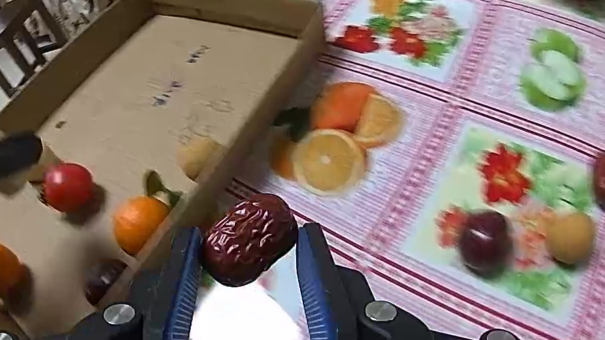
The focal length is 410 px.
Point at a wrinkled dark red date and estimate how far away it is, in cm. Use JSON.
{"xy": [250, 247], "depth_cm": 11.0}
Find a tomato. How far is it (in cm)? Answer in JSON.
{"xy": [67, 187], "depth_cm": 23.8}
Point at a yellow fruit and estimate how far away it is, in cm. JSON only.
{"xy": [569, 237], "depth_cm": 14.3}
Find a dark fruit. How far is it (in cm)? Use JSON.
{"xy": [103, 277], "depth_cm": 19.3}
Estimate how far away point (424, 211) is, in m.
0.20
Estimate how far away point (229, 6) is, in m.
0.34
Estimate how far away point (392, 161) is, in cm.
22.4
